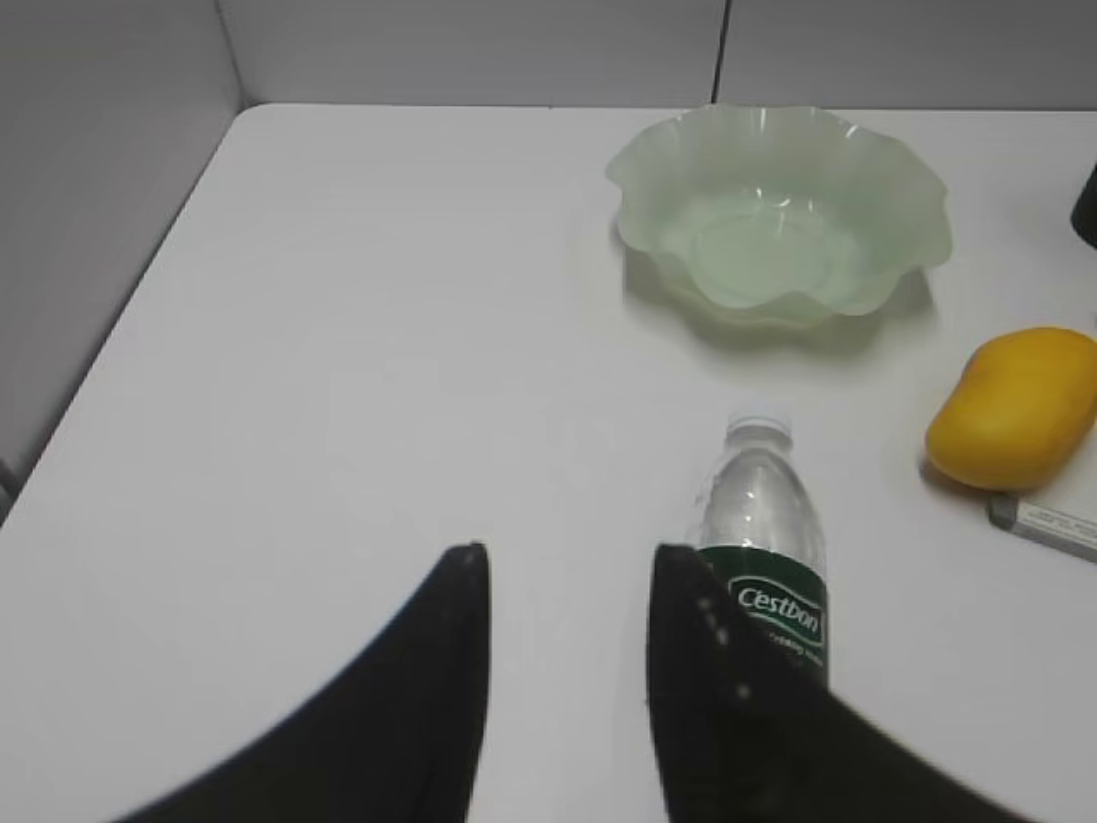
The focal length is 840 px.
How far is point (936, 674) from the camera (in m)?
0.367
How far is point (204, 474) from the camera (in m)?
0.446
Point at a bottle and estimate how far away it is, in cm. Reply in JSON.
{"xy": [767, 549], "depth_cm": 35.2}
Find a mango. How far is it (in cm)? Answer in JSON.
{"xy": [1015, 410], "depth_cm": 40.3}
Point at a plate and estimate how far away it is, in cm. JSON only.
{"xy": [780, 213], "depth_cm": 59.2}
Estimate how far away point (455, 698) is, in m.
0.088
